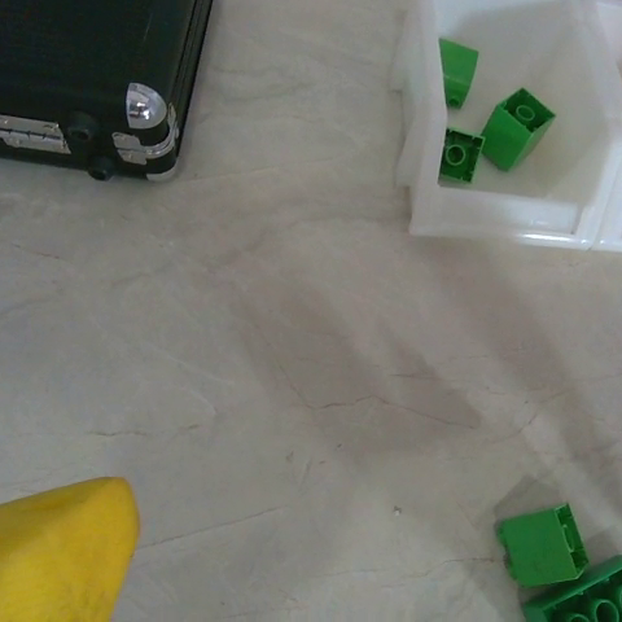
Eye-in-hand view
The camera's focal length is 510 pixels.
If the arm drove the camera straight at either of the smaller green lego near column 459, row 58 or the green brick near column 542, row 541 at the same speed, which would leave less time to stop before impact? the green brick
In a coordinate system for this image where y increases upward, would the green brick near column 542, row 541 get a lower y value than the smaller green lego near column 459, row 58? yes
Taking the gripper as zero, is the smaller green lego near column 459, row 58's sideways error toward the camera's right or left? right
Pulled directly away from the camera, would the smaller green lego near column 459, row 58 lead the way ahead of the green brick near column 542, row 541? yes
